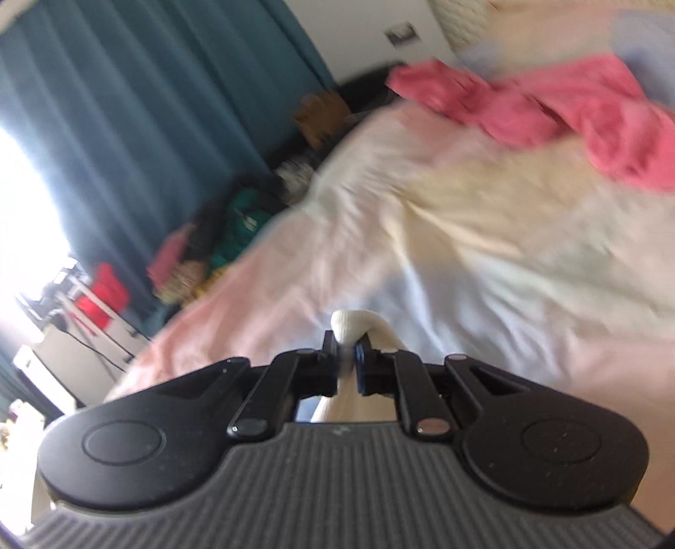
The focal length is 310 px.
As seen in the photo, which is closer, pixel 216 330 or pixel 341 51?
pixel 216 330

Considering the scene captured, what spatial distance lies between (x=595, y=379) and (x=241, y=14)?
80.73 inches

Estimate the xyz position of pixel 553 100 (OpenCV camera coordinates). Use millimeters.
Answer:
(401, -312, 440)

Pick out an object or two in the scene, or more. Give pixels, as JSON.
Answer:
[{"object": "white cloth", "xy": [352, 325]}]

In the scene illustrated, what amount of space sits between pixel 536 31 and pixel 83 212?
78.27 inches

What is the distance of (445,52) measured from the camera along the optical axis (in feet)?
3.707

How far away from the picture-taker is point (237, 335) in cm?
51.3

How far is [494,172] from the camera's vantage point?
47.9 centimetres

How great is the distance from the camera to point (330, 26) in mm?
1393

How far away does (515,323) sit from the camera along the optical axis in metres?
0.296

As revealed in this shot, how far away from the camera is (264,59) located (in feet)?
4.756

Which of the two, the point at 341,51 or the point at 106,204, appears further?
the point at 341,51

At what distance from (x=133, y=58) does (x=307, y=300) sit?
5.301 feet

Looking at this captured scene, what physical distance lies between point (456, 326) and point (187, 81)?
1659mm

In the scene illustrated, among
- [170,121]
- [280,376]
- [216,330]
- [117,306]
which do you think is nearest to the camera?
[280,376]

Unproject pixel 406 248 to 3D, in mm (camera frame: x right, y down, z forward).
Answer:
(92, -24, 454)

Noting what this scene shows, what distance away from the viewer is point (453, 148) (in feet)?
1.917

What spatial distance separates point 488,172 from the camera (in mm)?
485
